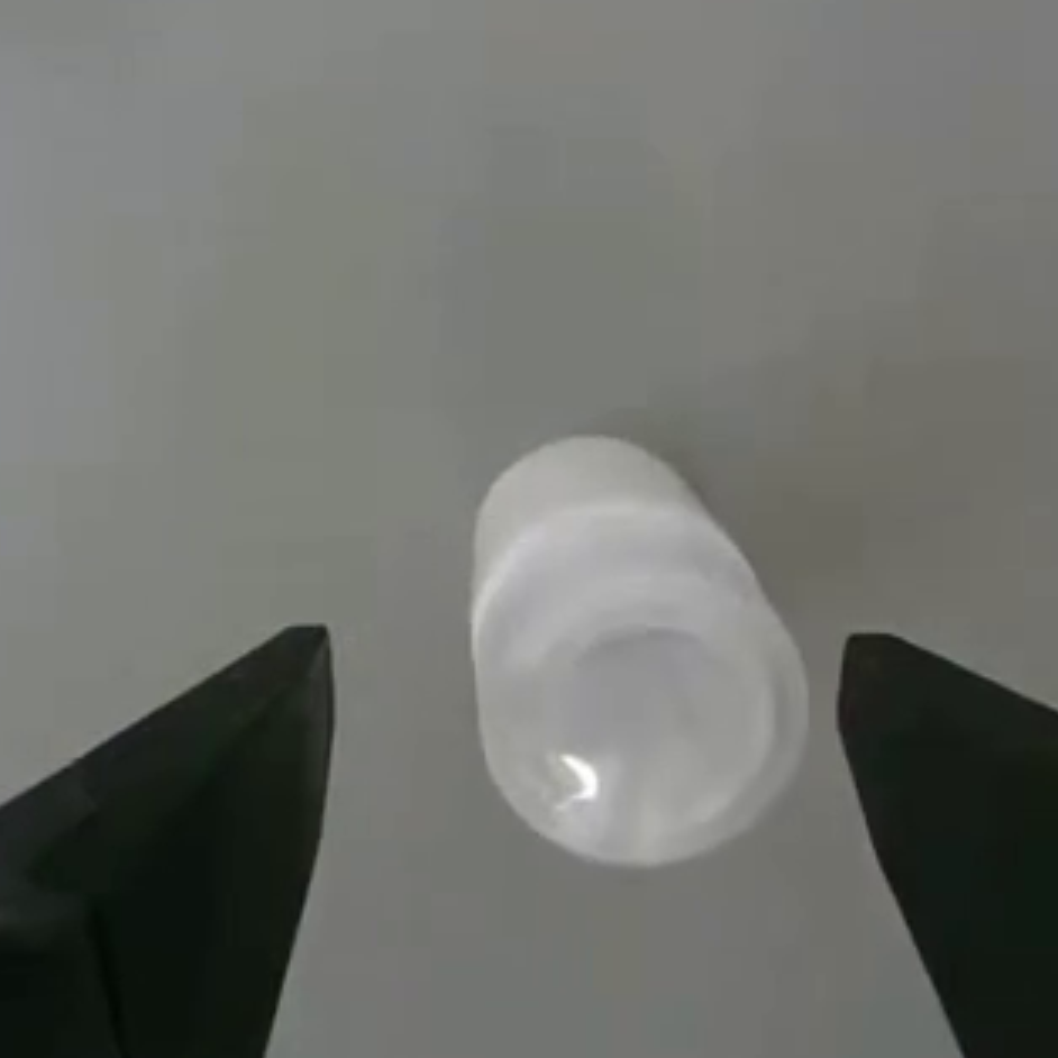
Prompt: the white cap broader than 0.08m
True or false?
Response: false

